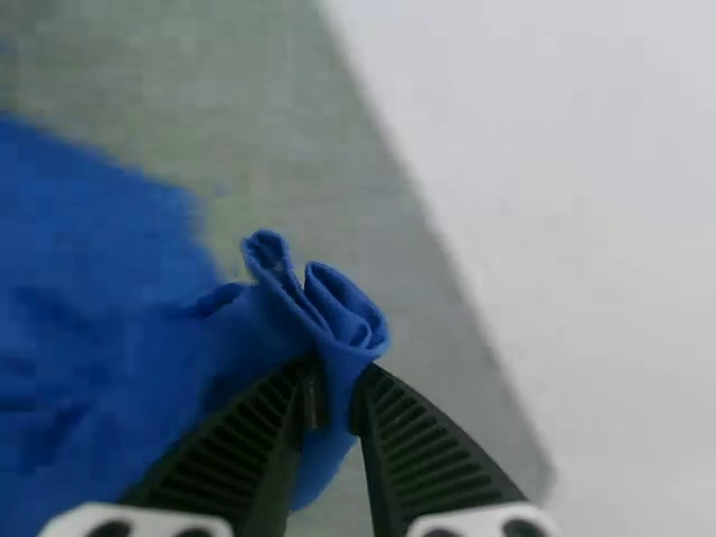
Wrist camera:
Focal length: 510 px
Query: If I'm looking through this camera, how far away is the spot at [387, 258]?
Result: Around 46.0 cm.
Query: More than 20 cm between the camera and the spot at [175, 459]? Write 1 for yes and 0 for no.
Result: 0
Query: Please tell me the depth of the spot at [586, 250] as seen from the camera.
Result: About 46.4 cm.
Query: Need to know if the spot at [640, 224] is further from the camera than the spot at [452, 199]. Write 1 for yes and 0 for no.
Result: 0
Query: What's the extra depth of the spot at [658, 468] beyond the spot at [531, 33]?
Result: Estimated 13.7 cm.
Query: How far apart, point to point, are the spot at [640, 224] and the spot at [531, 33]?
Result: 18.2 cm or so.
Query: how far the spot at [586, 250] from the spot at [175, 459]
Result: My estimate is 45.0 cm.
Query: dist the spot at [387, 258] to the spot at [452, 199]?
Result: About 10.4 cm apart.
